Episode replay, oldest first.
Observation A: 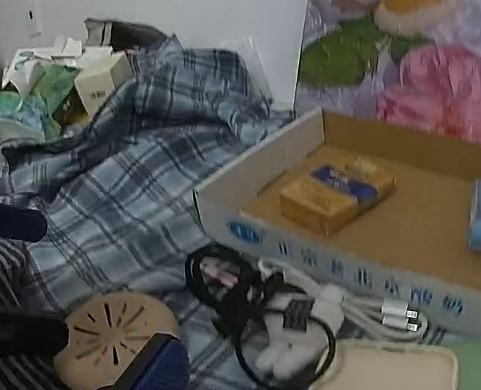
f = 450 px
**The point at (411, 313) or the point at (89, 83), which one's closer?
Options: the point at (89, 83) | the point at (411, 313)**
the point at (411, 313)

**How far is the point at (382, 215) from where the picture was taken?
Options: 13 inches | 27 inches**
13 inches

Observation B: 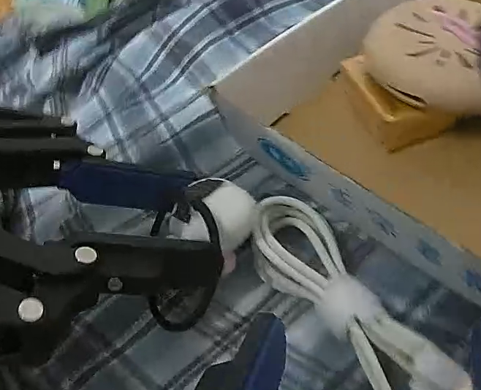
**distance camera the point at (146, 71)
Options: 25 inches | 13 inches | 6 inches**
13 inches

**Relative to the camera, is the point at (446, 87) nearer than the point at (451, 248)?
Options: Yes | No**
No

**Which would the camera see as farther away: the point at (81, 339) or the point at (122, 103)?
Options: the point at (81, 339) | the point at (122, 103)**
the point at (122, 103)

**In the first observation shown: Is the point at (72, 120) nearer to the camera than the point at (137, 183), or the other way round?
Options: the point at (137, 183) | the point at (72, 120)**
the point at (137, 183)

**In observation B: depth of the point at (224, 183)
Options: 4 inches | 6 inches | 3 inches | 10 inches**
6 inches

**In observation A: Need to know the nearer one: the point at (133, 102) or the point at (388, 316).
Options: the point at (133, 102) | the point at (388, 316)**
the point at (388, 316)

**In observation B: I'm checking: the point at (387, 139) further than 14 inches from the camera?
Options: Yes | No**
No

